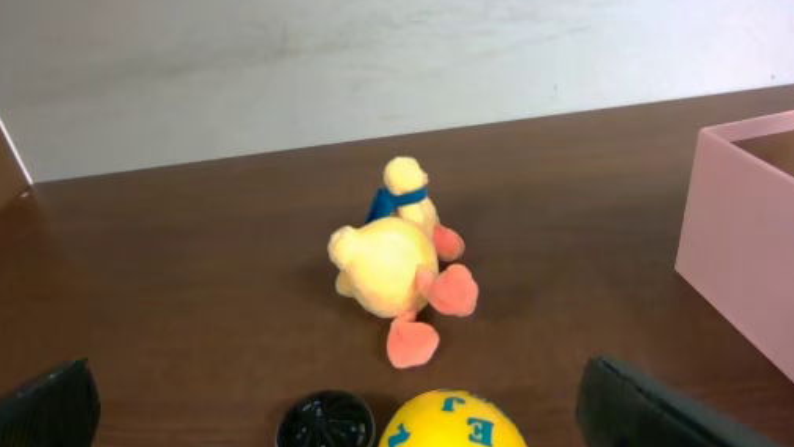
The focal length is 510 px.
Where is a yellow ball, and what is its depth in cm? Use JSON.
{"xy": [453, 444], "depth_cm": 20.8}
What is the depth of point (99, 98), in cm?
65.1
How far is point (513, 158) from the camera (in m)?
0.523
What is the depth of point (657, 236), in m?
0.374
